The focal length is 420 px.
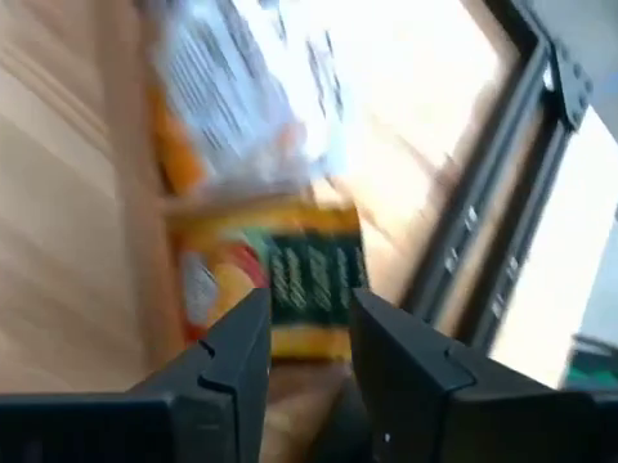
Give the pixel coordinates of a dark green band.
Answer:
(282,290)

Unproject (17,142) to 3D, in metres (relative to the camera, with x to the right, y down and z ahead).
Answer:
(-0.131, -0.040, 0.177)

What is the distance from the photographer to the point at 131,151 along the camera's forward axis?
0.203m

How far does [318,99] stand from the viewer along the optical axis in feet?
0.591

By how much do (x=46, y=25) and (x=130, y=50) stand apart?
1.51 inches

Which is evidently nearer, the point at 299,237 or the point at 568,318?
the point at 299,237

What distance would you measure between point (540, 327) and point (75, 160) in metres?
0.369

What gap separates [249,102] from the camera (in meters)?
0.180

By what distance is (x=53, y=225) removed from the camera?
182 millimetres

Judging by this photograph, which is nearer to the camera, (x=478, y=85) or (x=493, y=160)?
(x=493, y=160)

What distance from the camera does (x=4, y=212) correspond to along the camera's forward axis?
0.566 feet

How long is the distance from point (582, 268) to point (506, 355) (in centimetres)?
13.6

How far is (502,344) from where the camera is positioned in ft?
1.107

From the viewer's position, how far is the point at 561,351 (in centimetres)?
38.1

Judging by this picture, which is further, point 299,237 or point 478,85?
point 478,85

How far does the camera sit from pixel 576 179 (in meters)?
0.413

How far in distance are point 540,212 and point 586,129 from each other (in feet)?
0.449

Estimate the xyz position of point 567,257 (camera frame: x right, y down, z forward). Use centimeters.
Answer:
(23.1, 2.4, 39.4)
